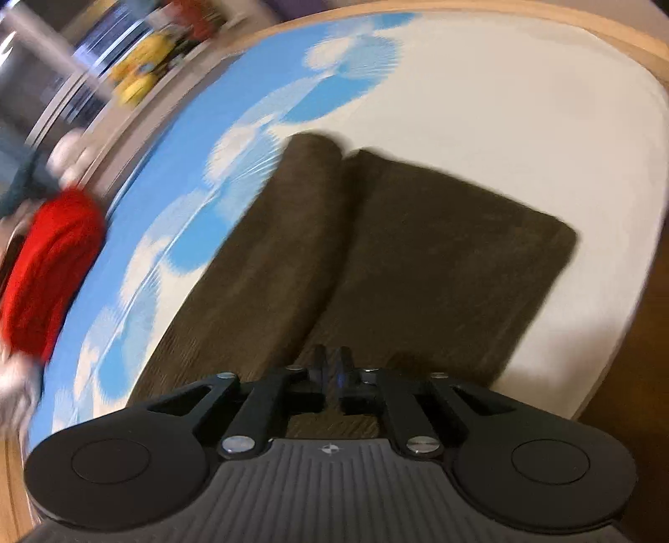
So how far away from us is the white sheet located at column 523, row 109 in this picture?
243 mm
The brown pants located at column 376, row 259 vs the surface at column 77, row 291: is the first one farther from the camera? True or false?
False
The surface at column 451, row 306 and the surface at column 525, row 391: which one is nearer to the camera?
The surface at column 525, row 391
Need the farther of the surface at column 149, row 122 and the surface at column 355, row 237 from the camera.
The surface at column 149, row 122
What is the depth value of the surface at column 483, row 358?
180 mm
